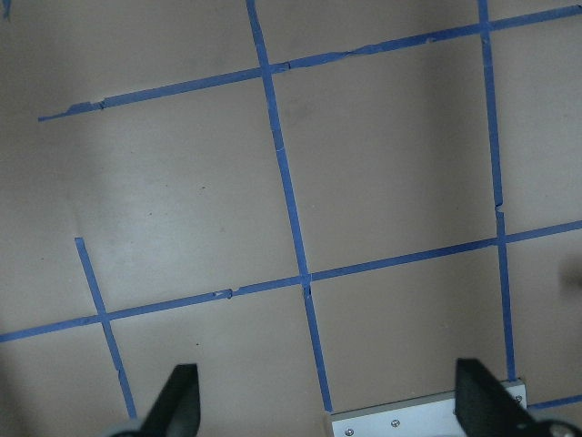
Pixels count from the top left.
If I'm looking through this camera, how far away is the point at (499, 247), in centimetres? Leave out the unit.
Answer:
50.7
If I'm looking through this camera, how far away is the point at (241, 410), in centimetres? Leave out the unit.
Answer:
54.6
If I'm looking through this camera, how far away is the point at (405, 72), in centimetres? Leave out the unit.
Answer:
45.7
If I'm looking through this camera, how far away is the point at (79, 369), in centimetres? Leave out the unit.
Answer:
52.5
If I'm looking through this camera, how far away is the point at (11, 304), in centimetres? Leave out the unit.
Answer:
50.3
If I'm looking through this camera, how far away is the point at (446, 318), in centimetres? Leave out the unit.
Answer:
52.6
